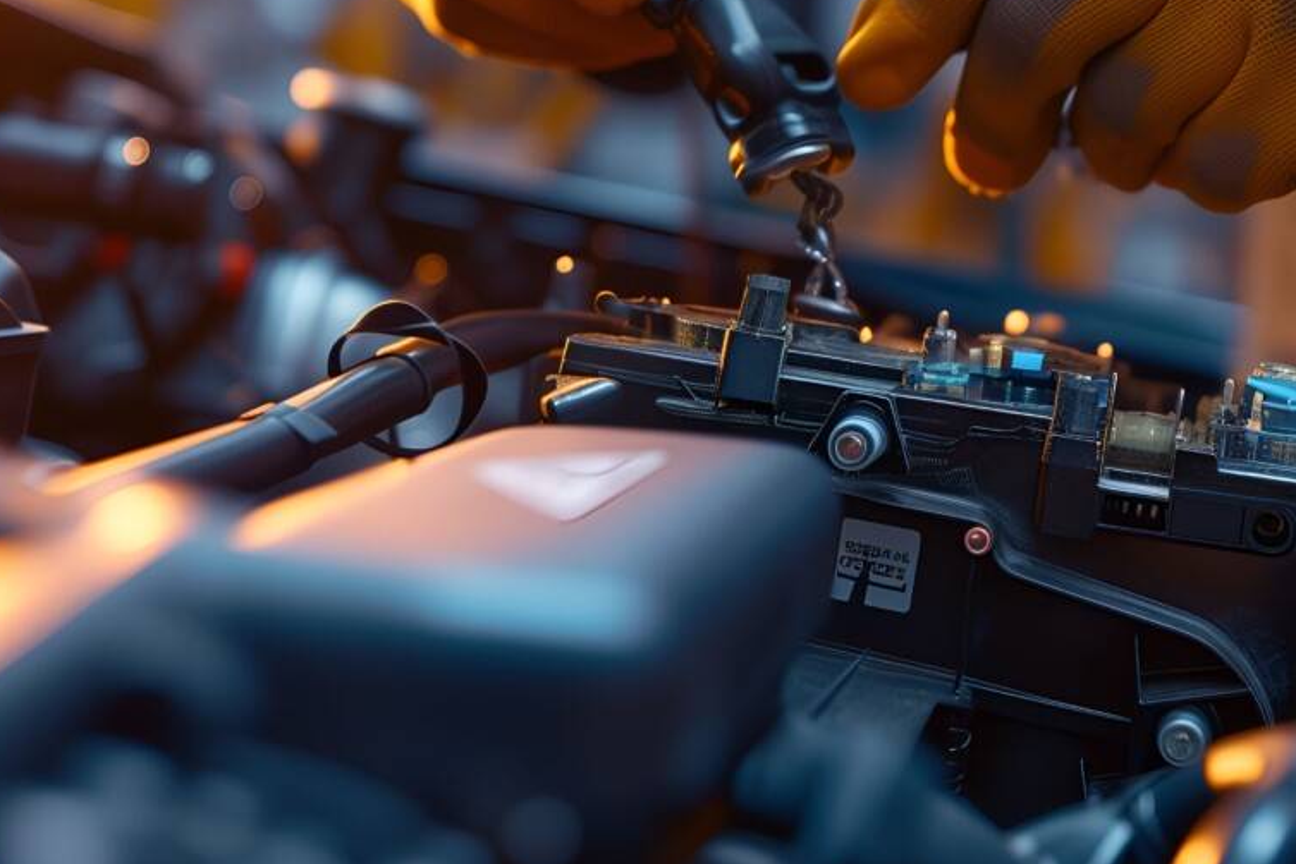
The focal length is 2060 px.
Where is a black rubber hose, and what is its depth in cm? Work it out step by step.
Location: (341, 407)
Edges: (66, 490), (609, 318)
Apparent size = √((609 - 66)² + (490 - 318)²) = 570 px
Physical size ≈ 11.5 cm
Depth = focal length × physical size / apparent size = 2060 × 11.5 / 570 = 41.6 cm
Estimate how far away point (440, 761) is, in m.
0.245
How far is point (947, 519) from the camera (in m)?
0.417
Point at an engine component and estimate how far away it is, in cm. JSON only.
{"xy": [1059, 531], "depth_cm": 41.5}
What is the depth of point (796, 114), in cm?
53.4
